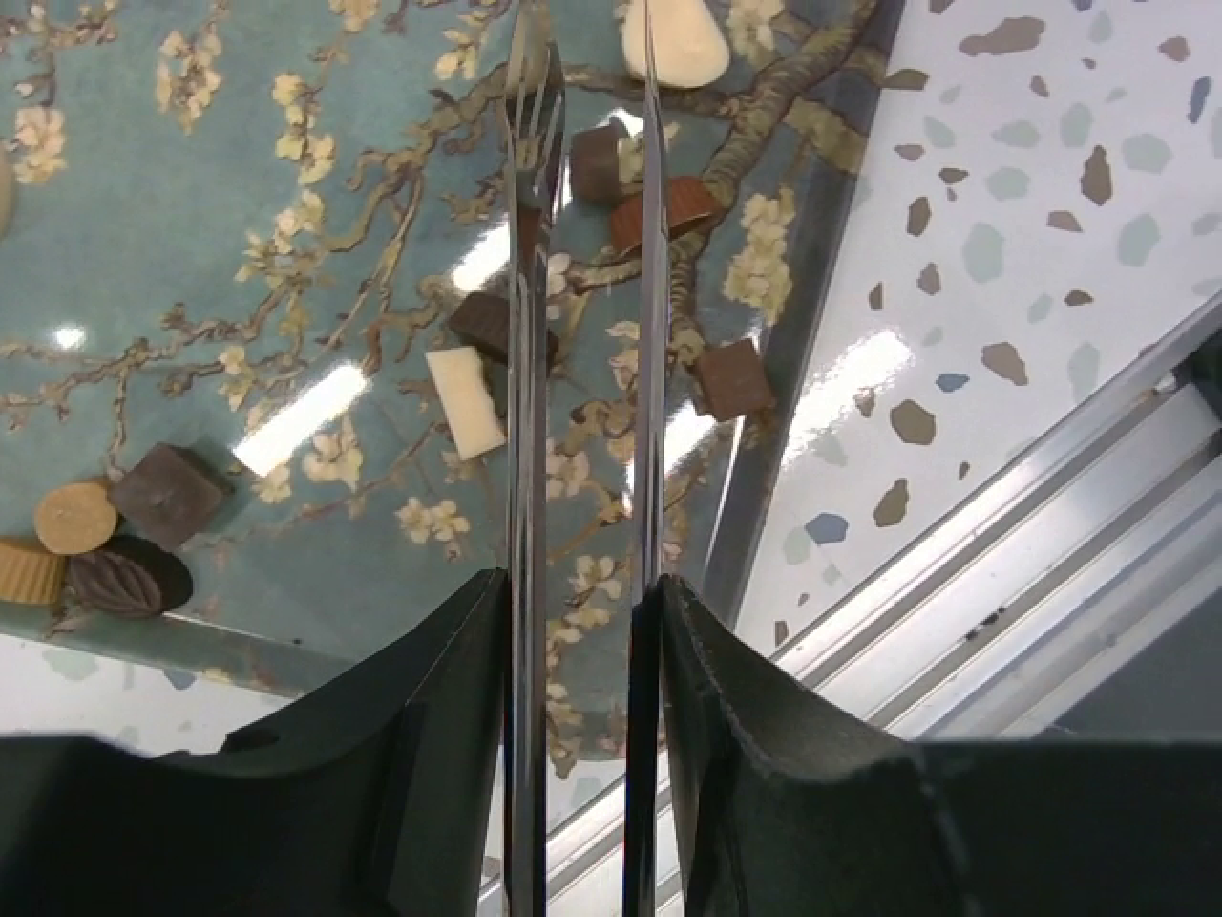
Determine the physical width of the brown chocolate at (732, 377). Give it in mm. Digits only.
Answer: 21
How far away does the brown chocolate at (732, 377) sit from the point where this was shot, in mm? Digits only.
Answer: 244
